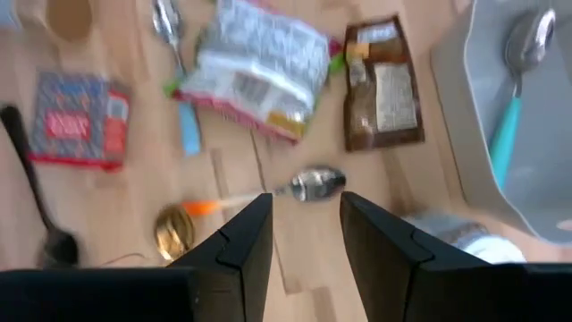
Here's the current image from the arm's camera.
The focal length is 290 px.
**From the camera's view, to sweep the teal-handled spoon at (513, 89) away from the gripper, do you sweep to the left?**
no

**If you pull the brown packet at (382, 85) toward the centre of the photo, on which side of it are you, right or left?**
left

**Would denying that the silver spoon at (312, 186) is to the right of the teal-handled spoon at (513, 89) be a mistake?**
no

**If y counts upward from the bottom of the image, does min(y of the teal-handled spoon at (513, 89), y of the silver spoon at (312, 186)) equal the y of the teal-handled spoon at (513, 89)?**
no

